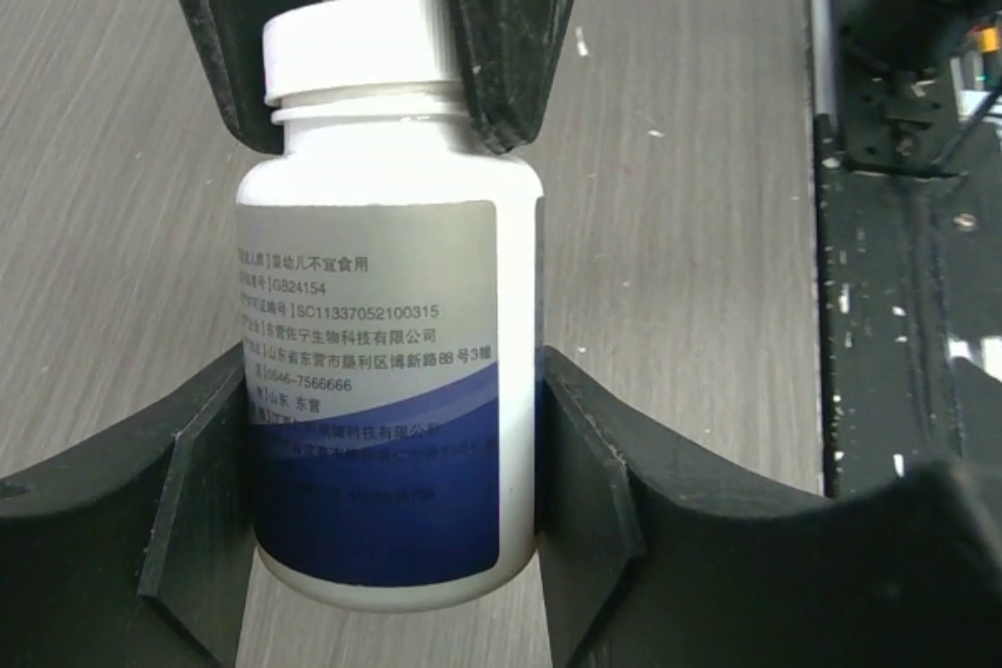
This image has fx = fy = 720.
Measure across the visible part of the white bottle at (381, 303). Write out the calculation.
Real size ~ 4.5 cm
Edge pixels: (242, 303), (538, 303)
Size in the image = 538 - 242 = 296 px
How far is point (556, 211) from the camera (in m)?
0.449
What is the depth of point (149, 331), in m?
0.434
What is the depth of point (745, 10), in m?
0.508
